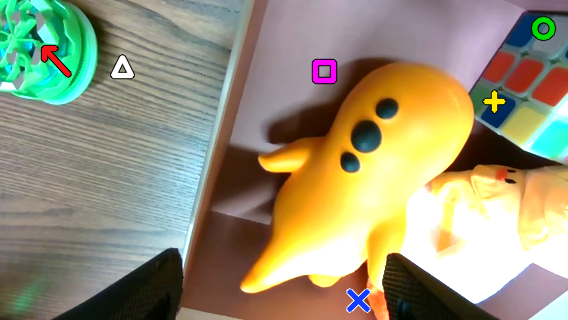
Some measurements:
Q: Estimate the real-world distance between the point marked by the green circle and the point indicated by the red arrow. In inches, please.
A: It comes to 9 inches.
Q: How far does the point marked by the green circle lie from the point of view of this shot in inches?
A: It's 5 inches away.
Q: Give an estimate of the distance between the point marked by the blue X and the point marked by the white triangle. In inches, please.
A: Close to 8 inches.
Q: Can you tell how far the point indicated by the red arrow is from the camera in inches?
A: I'd say 5 inches.
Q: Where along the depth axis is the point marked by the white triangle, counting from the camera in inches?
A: Its depth is about 7 inches.
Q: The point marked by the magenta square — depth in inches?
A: It's roughly 7 inches from the lens.
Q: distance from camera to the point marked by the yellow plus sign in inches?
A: Its depth is about 6 inches.
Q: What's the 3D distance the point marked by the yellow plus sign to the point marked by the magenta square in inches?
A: Around 4 inches.
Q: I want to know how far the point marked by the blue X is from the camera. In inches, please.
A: Close to 8 inches.
